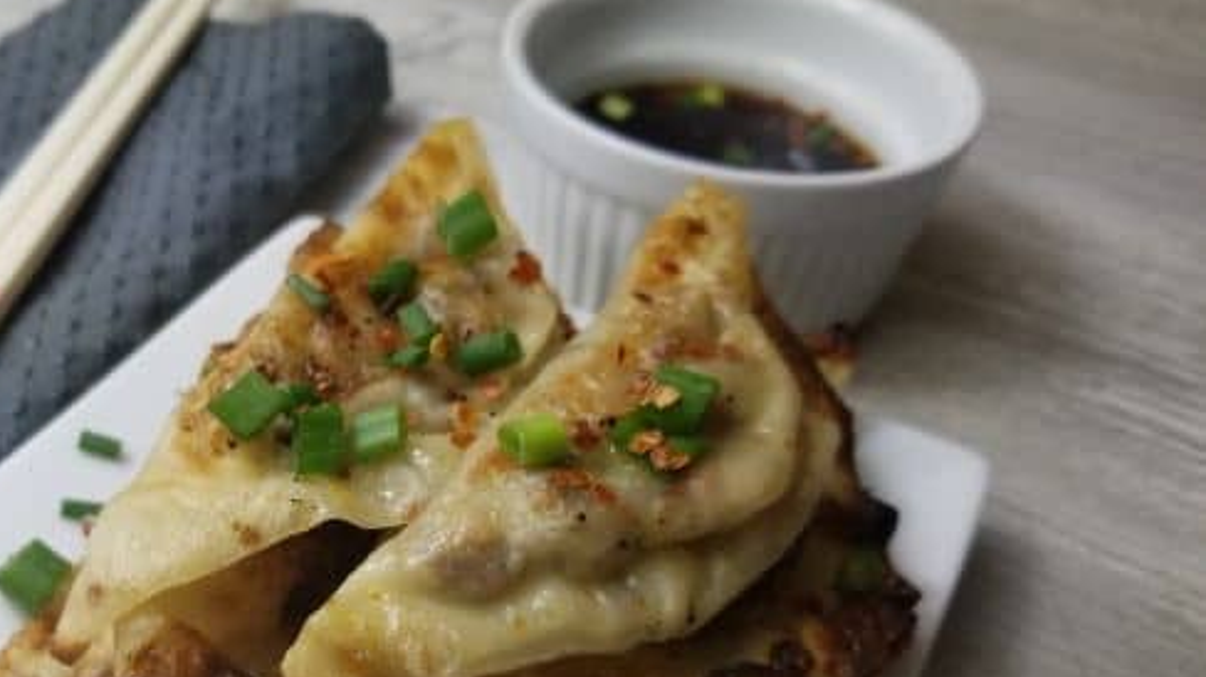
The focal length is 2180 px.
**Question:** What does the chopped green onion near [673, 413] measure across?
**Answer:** about 1 centimeter

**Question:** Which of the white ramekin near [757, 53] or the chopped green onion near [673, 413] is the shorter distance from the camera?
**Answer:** the chopped green onion

